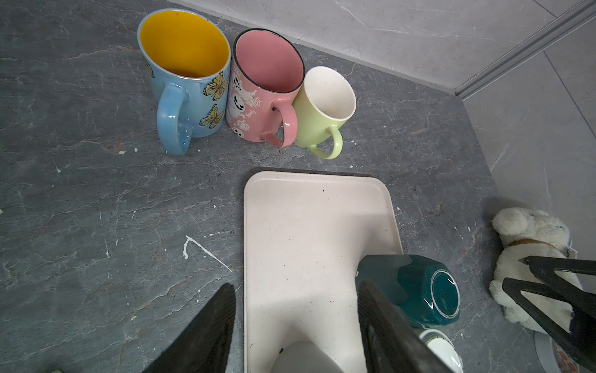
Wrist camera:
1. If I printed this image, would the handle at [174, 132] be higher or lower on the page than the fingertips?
Higher
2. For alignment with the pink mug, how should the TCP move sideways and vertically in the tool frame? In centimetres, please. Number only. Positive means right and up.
[-4.2, 7.8]
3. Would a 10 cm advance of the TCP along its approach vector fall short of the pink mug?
Yep
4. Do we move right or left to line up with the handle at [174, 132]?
left
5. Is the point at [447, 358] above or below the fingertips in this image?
Below
